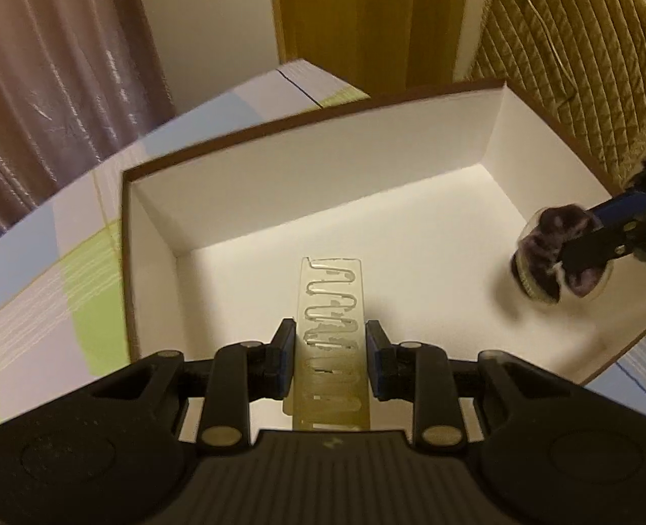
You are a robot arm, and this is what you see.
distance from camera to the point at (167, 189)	11 inches.
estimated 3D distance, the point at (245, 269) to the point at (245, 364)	10 inches.
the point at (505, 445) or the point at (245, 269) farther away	The point at (245, 269).
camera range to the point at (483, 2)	25 inches.
